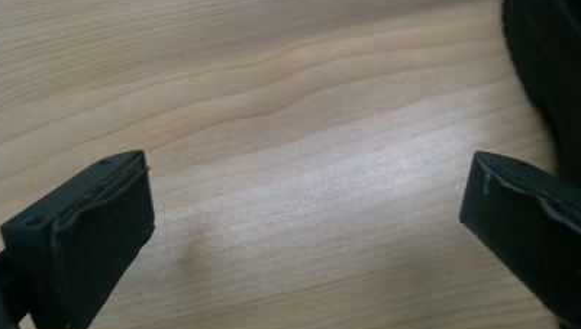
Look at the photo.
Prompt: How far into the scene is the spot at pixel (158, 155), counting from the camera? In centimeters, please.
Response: 12.7 cm.

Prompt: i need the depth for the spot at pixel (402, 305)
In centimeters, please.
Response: Approximately 10.7 cm.

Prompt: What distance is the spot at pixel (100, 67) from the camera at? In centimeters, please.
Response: About 14.4 cm.

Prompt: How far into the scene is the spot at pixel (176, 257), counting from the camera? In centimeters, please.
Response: Depth: 11.2 cm.

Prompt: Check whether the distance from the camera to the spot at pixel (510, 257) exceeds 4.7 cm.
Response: Yes

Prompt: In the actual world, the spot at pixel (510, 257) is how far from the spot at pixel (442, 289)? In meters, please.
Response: The distance is about 0.040 m.

